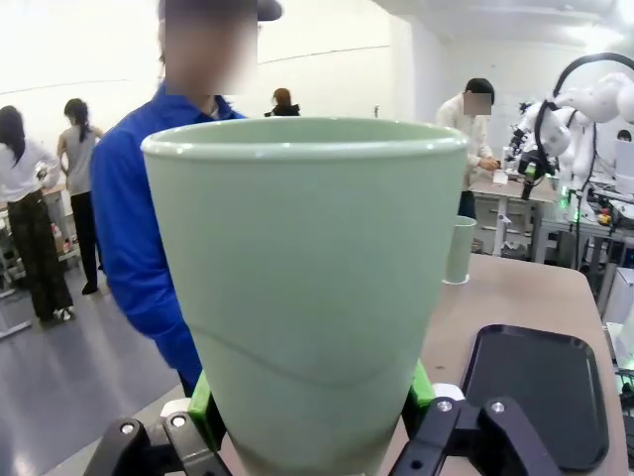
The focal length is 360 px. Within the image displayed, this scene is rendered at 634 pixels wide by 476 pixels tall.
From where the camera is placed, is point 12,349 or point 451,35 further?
point 451,35

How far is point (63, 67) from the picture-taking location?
3.944 metres

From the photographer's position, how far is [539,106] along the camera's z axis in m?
0.935

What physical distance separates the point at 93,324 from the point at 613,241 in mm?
3672

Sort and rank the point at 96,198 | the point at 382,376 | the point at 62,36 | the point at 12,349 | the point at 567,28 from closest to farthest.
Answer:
the point at 382,376 → the point at 96,198 → the point at 12,349 → the point at 567,28 → the point at 62,36

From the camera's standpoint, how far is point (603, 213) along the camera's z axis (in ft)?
6.073

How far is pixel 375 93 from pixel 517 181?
3160 millimetres

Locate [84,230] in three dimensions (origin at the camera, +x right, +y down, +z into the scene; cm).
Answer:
(-193.1, -8.8, 259.0)

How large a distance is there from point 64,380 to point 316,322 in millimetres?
2373

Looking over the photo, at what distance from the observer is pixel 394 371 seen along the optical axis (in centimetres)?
7.9

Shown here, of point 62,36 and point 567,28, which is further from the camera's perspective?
point 62,36

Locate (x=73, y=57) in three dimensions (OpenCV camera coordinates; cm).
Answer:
(-362.7, -276.4, 402.1)

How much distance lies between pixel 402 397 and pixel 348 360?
1.28 inches

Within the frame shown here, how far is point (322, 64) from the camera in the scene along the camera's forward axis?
5.101m

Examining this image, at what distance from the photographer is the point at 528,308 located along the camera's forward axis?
72.2 centimetres

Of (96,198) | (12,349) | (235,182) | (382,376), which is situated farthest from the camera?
(12,349)

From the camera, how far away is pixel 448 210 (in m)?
0.066

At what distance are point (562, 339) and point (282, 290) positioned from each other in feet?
2.483

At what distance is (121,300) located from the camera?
0.556 m

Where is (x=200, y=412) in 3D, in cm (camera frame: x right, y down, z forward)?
(-3.3, 4.9, 9.1)

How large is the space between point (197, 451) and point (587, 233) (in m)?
2.435

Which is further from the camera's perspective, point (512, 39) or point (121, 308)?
point (512, 39)

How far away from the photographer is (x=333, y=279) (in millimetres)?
59
